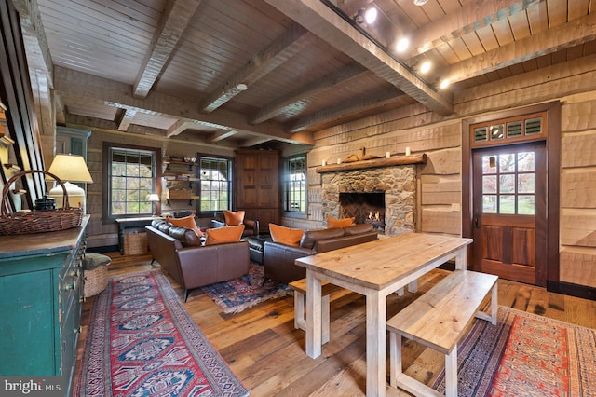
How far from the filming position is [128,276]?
3580 millimetres

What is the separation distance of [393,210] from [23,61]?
4914mm

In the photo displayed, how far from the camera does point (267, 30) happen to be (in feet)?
7.91

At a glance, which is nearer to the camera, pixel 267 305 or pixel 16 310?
pixel 16 310

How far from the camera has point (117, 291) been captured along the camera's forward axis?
304cm

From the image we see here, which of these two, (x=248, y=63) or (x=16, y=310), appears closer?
(x=16, y=310)

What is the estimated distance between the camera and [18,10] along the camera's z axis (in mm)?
1793

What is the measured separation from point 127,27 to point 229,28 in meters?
0.97

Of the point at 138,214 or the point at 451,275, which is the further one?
the point at 138,214

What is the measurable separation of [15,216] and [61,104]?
401 cm

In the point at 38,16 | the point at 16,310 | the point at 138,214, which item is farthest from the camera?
the point at 138,214

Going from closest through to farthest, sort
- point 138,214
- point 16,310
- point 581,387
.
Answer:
point 16,310 → point 581,387 → point 138,214

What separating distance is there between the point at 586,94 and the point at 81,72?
619 cm

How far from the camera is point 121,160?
5527 millimetres

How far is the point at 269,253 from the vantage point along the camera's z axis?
313 centimetres

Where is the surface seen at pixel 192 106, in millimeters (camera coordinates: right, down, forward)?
(-1779, -1544, 4113)

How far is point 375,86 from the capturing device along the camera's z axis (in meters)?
3.71

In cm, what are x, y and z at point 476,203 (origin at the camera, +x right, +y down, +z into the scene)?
(273, 8, 375)

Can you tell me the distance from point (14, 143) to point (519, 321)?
14.7ft

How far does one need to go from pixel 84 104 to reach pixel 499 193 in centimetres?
692

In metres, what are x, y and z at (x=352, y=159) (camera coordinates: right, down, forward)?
(1.13, -0.80, 5.09)

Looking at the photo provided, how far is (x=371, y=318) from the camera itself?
1.47 m

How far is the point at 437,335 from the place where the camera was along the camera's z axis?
1.38 m
